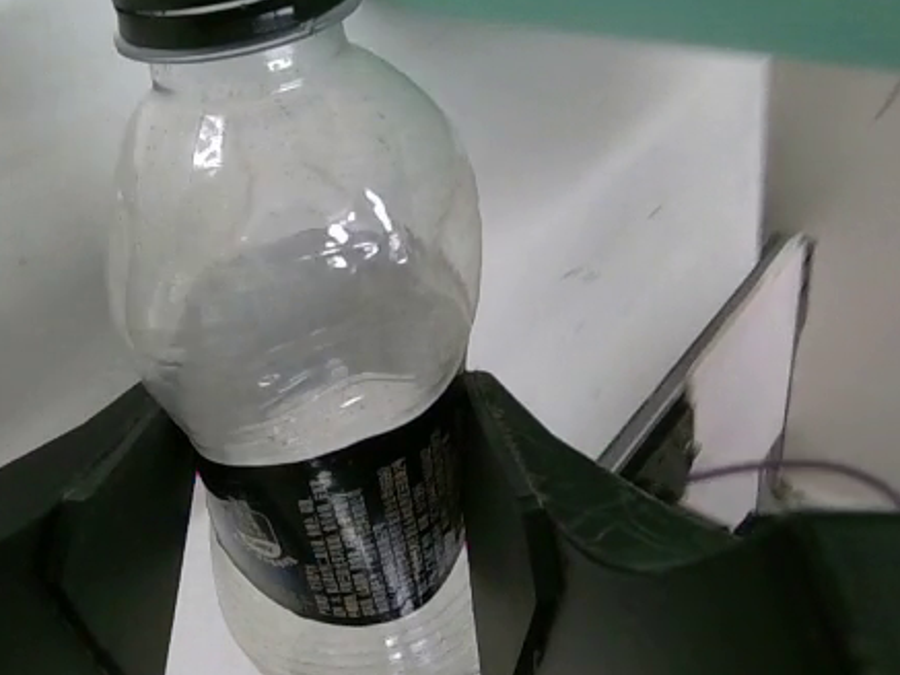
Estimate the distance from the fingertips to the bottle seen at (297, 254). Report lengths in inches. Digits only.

1.9

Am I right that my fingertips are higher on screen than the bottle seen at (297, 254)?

no

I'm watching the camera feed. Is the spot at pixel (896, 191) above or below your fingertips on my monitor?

above

